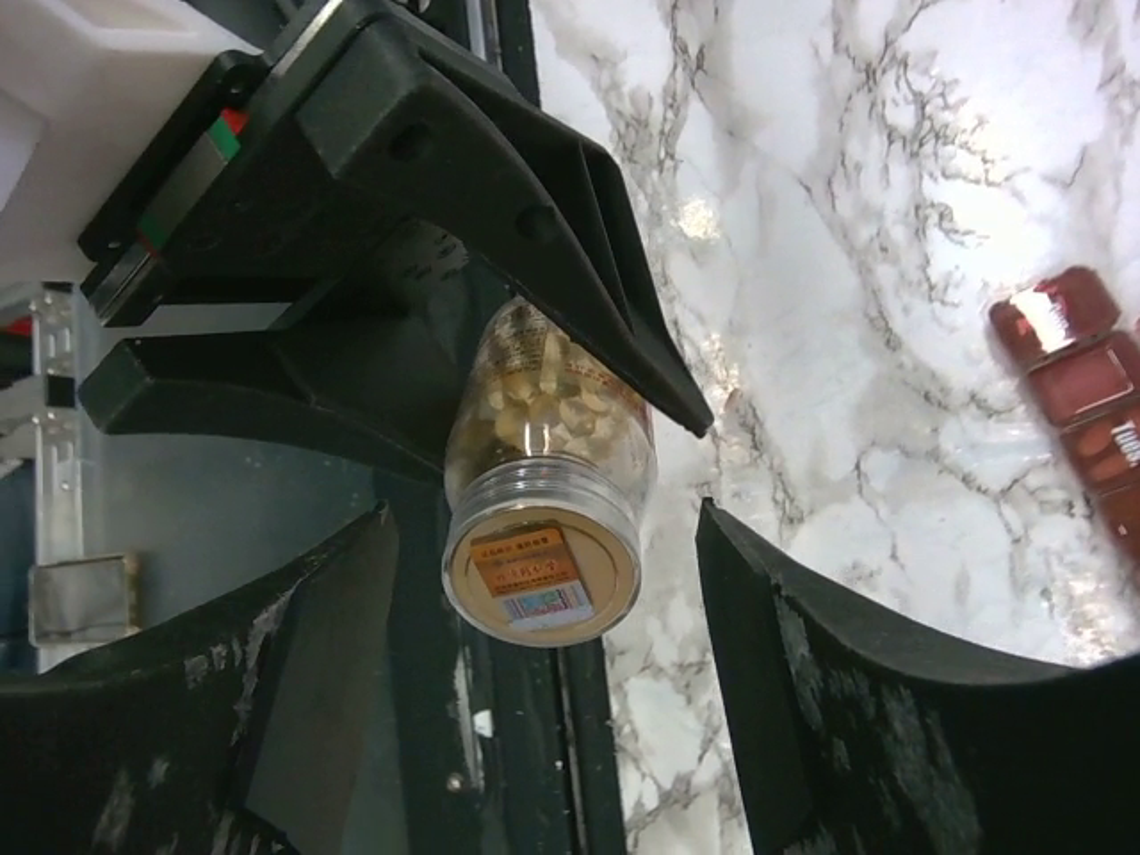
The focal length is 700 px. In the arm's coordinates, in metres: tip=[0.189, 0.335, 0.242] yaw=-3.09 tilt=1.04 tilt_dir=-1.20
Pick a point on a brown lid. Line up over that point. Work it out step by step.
Brown lid: pixel (540, 578)
Where the gripper would land: (546, 523)
Offset right in the picture ≈ 0.004 m
Offset up in the picture ≈ -0.010 m
Picture right, in the arm's axes = (cos(yaw), sin(yaw)) = (cos(-3.09), sin(-3.09)) = (-0.999, -0.052)
Picture up, in the arm's axes = (-sin(yaw), cos(yaw)) = (0.052, -0.999)
Move = offset right × picture right + offset up × picture up = 0.004 × (-0.999, -0.052) + (-0.010) × (0.052, -0.999) = (-0.005, 0.010) m
New position = tip + move = (0.189, 0.335) + (-0.005, 0.010) = (0.184, 0.345) m
Length of the move = √((-0.005)² + 0.010²) = 0.011 m
Lined up before the move (within 0.02 m)? 0.011 < 0.02, so yes
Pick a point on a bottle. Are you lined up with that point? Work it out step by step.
Bottle: pixel (553, 458)
Where the gripper would land: (546, 523)
Offset right in the picture ≈ 0.007 m
Offset up in the picture ≈ 0.013 m
Picture right, in the arm's axes = (cos(yaw), sin(yaw)) = (cos(-3.09), sin(-3.09)) = (-0.999, -0.052)
Picture up, in the arm's axes = (-sin(yaw), cos(yaw)) = (0.052, -0.999)
Move = offset right × picture right + offset up × picture up = 0.007 × (-0.999, -0.052) + 0.013 × (0.052, -0.999) = (-0.006, -0.013) m
New position = tip + move = (0.189, 0.335) + (-0.006, -0.013) = (0.183, 0.322) m
Length of the move = √((-0.006)² + (-0.013)²) = 0.014 m
Lined up (within 0.02 m)? 0.014 < 0.02, so yes
